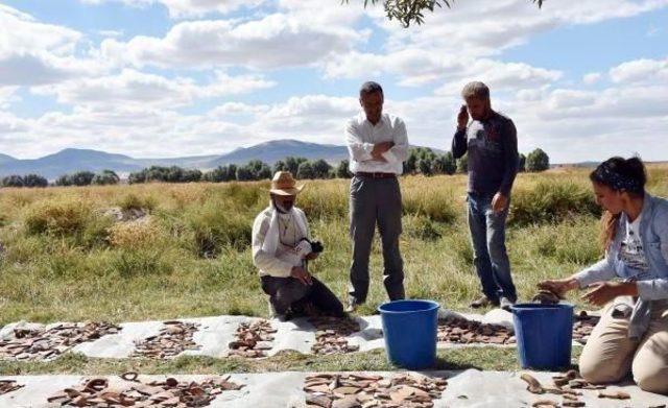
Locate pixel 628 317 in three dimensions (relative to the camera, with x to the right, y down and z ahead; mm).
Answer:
(1581, 610, 3889)

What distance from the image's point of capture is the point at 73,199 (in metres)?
11.7

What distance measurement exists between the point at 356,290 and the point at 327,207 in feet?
19.1

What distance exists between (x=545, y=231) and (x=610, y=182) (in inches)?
237

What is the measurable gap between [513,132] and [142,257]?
4.94 m

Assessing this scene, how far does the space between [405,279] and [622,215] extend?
3.59 m

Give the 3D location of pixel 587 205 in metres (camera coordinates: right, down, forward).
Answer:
(4.13, 0.02, 11.83)

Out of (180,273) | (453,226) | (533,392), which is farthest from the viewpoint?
(453,226)

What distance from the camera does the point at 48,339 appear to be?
551 centimetres

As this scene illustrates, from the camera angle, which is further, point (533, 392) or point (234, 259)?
point (234, 259)

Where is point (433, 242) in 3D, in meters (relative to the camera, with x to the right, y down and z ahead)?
(1.41, 0.55, 10.27)

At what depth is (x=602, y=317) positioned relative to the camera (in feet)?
13.3

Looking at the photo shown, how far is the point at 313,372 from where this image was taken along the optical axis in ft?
13.8

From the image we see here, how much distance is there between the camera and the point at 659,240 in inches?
144

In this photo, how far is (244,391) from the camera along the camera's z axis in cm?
390

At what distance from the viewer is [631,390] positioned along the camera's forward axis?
3.65 metres

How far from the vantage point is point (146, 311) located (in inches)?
259

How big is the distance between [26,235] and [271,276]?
23.1 feet

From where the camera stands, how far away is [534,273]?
7.50 m

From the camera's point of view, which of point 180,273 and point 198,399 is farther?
point 180,273

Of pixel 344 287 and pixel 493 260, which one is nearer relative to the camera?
pixel 493 260

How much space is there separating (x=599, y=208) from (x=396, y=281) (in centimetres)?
707

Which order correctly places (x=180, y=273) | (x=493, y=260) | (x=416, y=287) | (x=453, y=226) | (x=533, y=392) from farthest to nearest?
(x=453, y=226), (x=180, y=273), (x=416, y=287), (x=493, y=260), (x=533, y=392)
